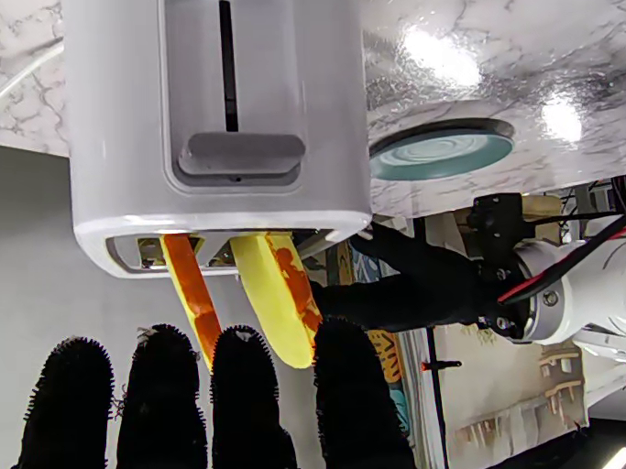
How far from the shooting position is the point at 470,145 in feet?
2.043

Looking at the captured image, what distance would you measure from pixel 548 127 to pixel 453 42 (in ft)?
0.938

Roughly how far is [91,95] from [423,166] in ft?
1.870

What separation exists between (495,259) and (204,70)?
292 mm

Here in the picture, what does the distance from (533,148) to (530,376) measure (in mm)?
3130

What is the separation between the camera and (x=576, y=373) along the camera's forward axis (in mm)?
4045

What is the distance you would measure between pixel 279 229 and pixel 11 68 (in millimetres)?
284

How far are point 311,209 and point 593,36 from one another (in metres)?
0.350

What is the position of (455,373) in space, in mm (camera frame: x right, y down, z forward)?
(762, 755, 2791)

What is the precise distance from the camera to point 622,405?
18.125 ft

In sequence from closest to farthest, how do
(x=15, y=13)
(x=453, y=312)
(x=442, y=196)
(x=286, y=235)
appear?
(x=286, y=235) < (x=15, y=13) < (x=453, y=312) < (x=442, y=196)

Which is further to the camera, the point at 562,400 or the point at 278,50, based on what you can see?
the point at 562,400

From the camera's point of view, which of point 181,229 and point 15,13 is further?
point 15,13

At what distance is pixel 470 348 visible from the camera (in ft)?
9.737

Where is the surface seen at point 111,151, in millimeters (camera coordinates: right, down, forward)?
(-76, -31, 183)

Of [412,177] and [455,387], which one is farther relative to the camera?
[455,387]

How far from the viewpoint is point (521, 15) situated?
382 mm

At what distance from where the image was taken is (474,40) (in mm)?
411

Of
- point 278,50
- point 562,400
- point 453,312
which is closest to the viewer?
point 278,50

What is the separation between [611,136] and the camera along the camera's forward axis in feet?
2.276

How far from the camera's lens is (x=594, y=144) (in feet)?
2.378

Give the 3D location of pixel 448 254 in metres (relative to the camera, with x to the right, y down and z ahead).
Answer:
(0.099, 0.015, 0.380)

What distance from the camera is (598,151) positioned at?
758 mm
